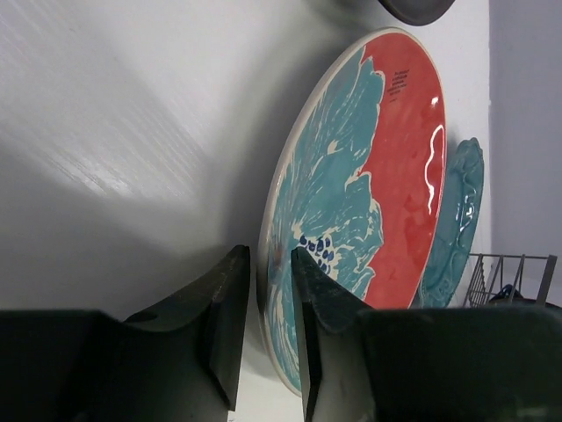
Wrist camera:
What is the distance between the camera and the spot at [493, 283]? Give it in cm. Use a full sentence.
=> The distance from the camera to the spot at [493, 283] is 74.7 centimetres.
Measured from the camera, is the spot at [105, 106] farther than the spot at [201, 354]? Write 1 for yes and 0 for no.
=> 1
Between the spot at [187, 50] and the spot at [500, 142], what's closest to the camera? Use a full sentence.
=> Of the spot at [187, 50] and the spot at [500, 142], the camera is closer to the spot at [187, 50].
Camera distance of the spot at [365, 190]? Give it in cm. Use a full sentence.
=> The spot at [365, 190] appears at a camera distance of 21.6 centimetres.
Please tell me the depth of the spot at [375, 18] as seen from the camera. Give it in cm. Use a full sentence.
=> The estimated depth of the spot at [375, 18] from the camera is 19.9 centimetres.
Straight-line distance, the spot at [201, 354] to the spot at [500, 142]? Give it in cm. Use a full sentence.
=> The Euclidean distance from the spot at [201, 354] to the spot at [500, 142] measures 63.5 centimetres.
